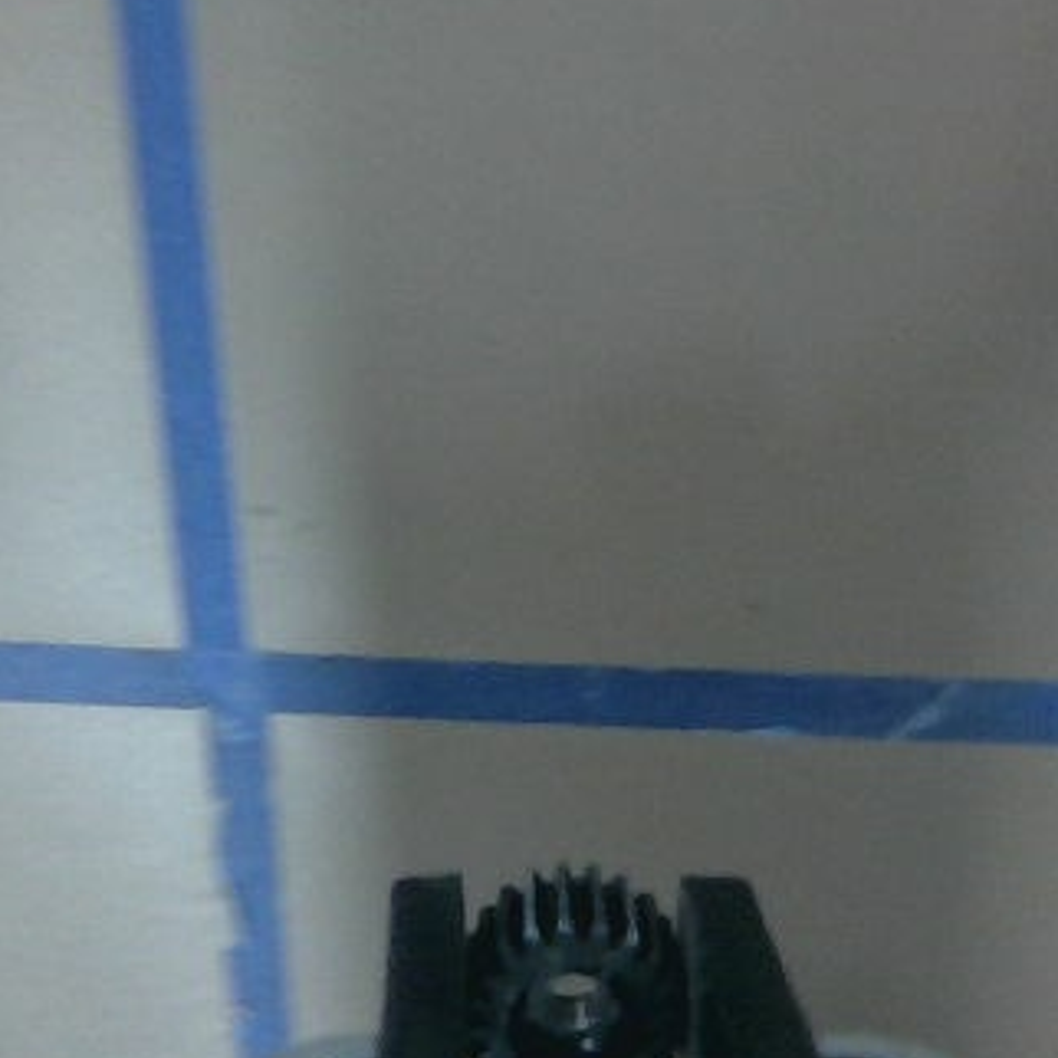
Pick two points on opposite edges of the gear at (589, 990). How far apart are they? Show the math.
Actual size ≈ 1.9 cm
Endpoints: (471, 990), (681, 990)
Apparent size = 681 - 471 = 210 px
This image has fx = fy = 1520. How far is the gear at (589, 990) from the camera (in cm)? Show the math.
Depth = focal length × actual size / apparent size = 1520 × 1.9 / 210 = 13.8 cm
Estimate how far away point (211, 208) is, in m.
0.215
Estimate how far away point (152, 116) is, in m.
0.213
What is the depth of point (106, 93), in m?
0.213
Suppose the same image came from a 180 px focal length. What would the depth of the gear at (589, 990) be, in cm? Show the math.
Depth = focal length × actual size / apparent size = 180 × 1.9 / 210 = 1.6 cm
